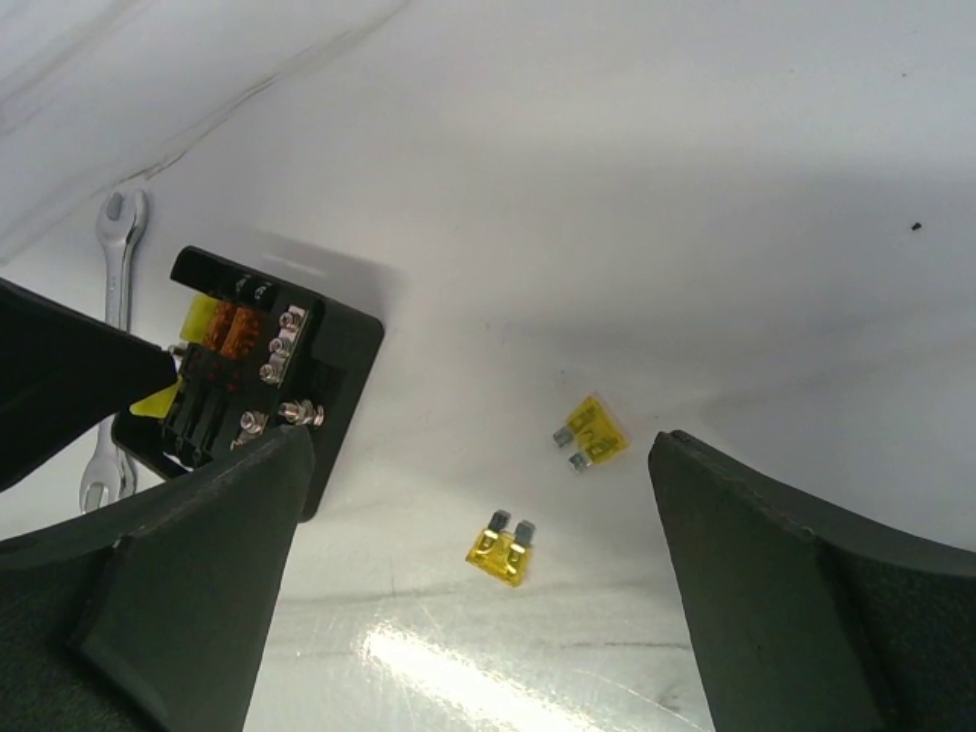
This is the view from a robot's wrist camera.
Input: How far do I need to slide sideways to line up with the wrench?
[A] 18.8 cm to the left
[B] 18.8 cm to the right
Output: A
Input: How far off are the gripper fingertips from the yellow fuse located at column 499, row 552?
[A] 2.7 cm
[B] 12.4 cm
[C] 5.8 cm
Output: C
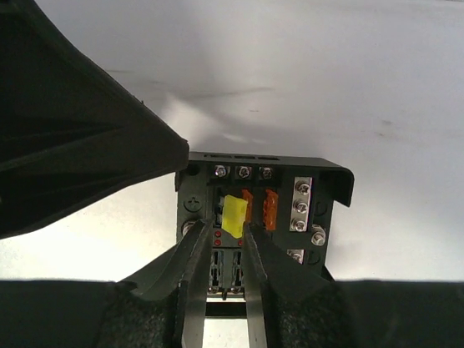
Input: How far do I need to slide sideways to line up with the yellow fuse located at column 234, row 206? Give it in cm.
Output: 0.7 cm to the right
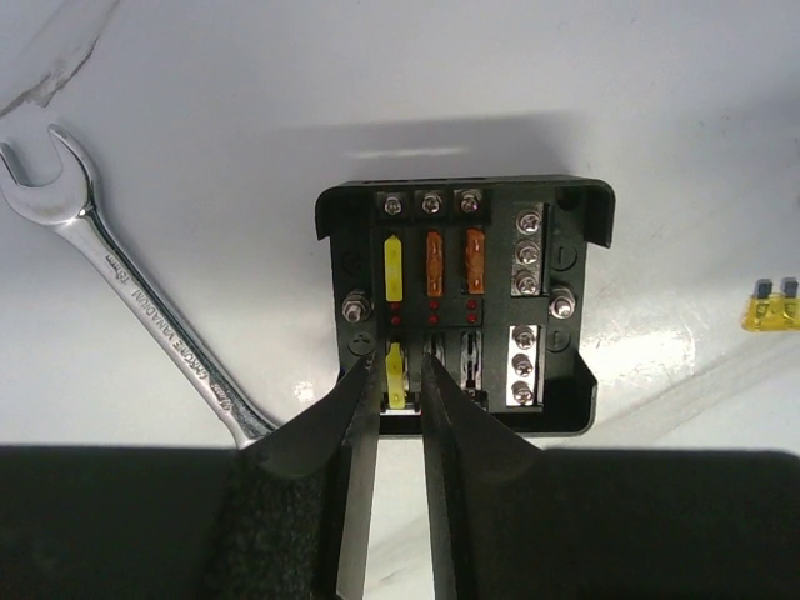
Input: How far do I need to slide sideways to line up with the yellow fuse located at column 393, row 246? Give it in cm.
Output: 0.4 cm to the right
